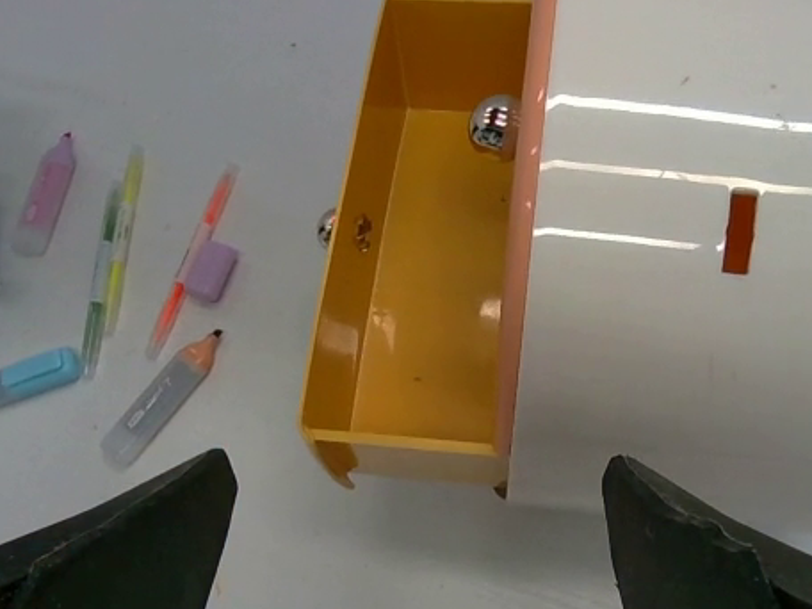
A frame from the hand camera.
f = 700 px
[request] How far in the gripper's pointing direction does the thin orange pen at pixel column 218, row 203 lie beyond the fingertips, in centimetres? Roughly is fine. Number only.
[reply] 34
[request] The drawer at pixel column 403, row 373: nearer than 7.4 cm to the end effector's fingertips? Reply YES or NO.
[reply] NO
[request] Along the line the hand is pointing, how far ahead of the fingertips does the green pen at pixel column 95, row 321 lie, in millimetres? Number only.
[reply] 256
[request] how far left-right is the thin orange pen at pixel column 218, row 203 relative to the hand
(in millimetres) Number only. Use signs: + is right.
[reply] -160
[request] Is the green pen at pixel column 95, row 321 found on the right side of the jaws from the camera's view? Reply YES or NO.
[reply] NO
